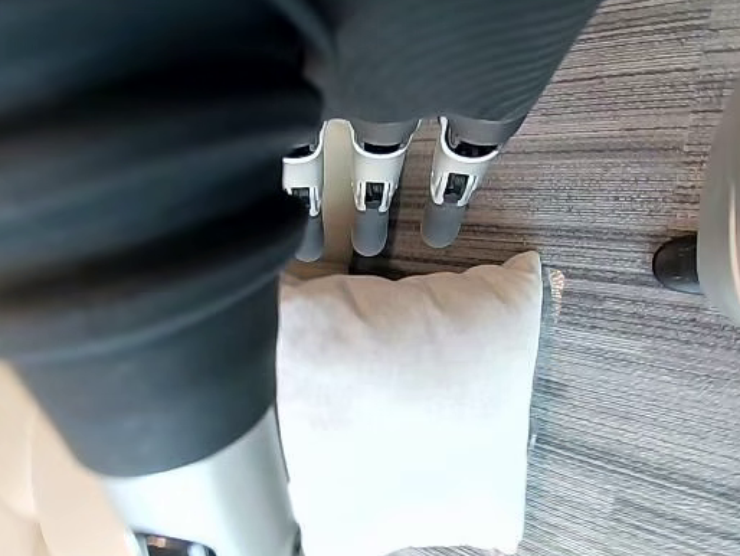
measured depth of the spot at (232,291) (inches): 2.5
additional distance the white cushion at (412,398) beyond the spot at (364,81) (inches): 15.5
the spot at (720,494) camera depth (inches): 19.9
